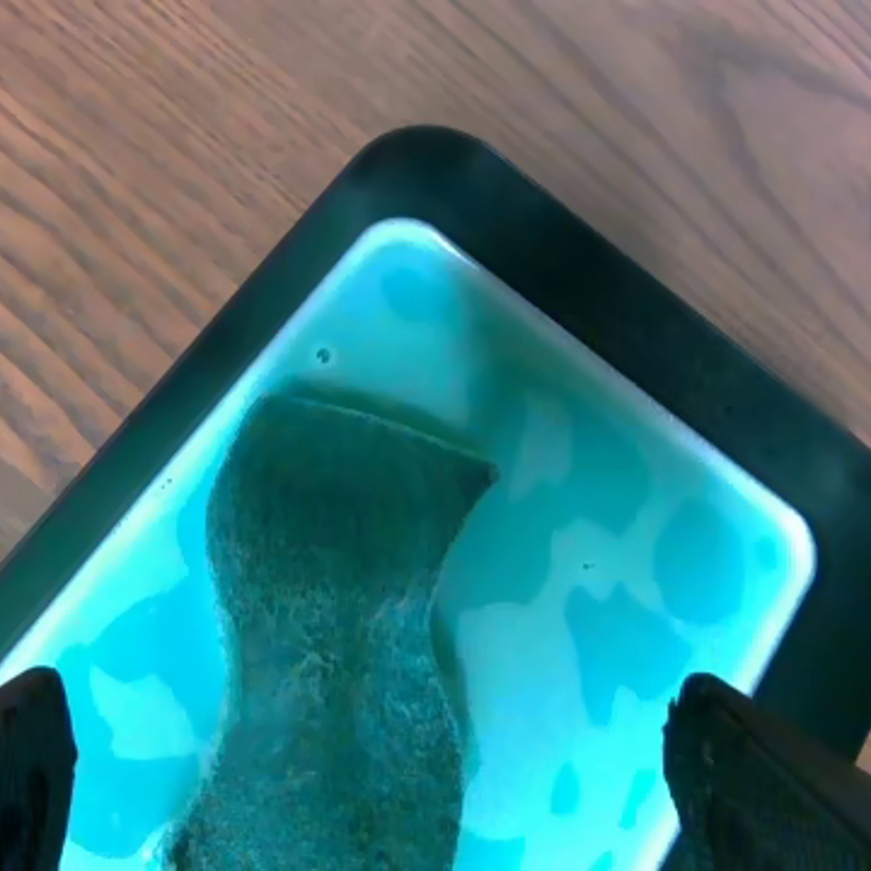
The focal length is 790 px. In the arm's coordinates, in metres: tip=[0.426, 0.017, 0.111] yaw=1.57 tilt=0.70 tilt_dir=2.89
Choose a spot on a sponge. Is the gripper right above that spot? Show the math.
Sponge: pixel (330, 642)
Going straight down, the gripper lands at: (287, 665)
Gap right in the picture: about 0.009 m
Gap up in the picture: about 0.005 m
Picture right, in the arm's axes = (cos(yaw), sin(yaw)) = (cos(1.57), sin(1.57)) = (0.001, 1.000)
Picture up, in the arm's axes = (-sin(yaw), cos(yaw)) = (-1.000, 0.001)
Move = gap right * picture right + gap up * picture up = 0.009 * (0.001, 1.000) + 0.005 * (-1.000, 0.001) = (-0.005, 0.009) m
Target = tip + move = (0.426, 0.017) + (-0.005, 0.009) = (0.421, 0.026) m
Distance to move = sqrt((-0.005)^2 + 0.009^2) = 0.010 m
Lined up (within 0.02 m)? 0.010 < 0.02, so yes
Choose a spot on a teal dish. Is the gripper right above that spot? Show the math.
Teal dish: pixel (802, 485)
Going straight down, the gripper lands at: (287, 665)
Gap right in the picture: about 0.146 m
Gap up in the picture: about 0.049 m
Picture right, in the arm's axes = (cos(yaw), sin(yaw)) = (cos(1.57), sin(1.57)) = (0.001, 1.000)
Picture up, in the arm's axes = (-sin(yaw), cos(yaw)) = (-1.000, 0.001)
Move = gap right * picture right + gap up * picture up = 0.146 * (0.001, 1.000) + 0.049 * (-1.000, 0.001) = (-0.049, 0.146) m
Target = tip + move = (0.426, 0.017) + (-0.049, 0.146) = (0.377, 0.163) m
Distance to move = sqrt((-0.049)^2 + 0.146^2) = 0.154 m
Lined up (within 0.02 m)? 0.154 >= 0.02, so no
